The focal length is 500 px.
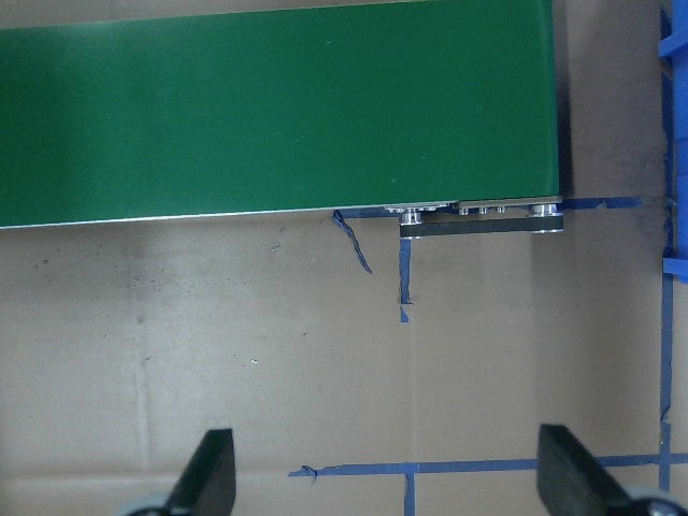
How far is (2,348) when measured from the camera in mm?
468

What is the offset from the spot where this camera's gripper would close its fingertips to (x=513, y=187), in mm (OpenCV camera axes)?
(115, -111, 220)

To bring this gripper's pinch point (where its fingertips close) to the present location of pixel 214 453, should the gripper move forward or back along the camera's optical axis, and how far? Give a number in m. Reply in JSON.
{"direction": "back", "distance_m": 0.032}

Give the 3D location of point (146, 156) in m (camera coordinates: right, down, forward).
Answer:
(-0.154, -0.078, 0.385)

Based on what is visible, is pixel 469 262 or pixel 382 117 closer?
pixel 382 117

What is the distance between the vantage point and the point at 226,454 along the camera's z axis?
0.137 m

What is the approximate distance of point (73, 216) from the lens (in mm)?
386

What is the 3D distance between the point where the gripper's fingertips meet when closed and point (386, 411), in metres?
0.319

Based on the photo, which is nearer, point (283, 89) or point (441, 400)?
point (283, 89)

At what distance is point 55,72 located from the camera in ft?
1.259

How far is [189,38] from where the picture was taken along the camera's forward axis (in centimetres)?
37.9

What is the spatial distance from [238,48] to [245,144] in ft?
0.237

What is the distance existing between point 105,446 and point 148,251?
0.191 m

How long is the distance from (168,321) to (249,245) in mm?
105

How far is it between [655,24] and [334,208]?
335 mm

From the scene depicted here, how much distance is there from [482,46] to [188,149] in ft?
0.775

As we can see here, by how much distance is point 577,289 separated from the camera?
457mm

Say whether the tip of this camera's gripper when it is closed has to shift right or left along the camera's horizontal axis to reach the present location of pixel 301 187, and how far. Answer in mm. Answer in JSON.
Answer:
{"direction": "left", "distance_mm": 46}

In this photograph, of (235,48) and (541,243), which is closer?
(235,48)

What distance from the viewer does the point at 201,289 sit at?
46.2cm

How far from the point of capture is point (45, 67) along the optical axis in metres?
0.384

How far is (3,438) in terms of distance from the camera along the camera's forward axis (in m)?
0.473

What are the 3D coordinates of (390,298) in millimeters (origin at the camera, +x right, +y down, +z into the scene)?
(41, 37, 460)

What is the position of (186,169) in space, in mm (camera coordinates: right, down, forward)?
(-123, -68, 384)

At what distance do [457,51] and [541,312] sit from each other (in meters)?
0.241
